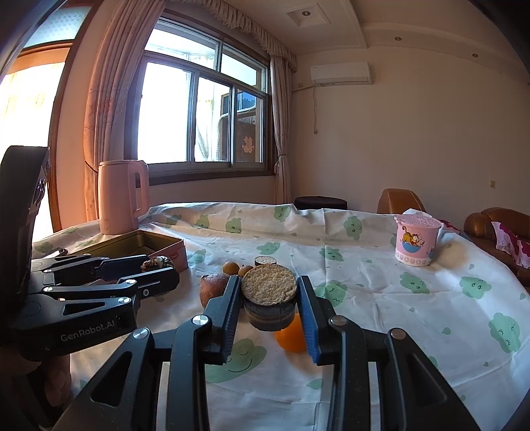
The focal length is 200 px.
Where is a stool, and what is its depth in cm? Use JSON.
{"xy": [304, 202], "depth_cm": 213.5}
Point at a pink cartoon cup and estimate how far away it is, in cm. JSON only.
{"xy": [416, 237], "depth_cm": 29.5}
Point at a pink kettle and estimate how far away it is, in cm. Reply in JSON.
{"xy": [120, 211], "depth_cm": 47.2}
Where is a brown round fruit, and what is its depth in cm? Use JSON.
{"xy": [231, 268], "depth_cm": 28.7}
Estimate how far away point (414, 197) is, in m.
1.16
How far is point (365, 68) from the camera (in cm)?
169.1
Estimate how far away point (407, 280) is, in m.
0.26
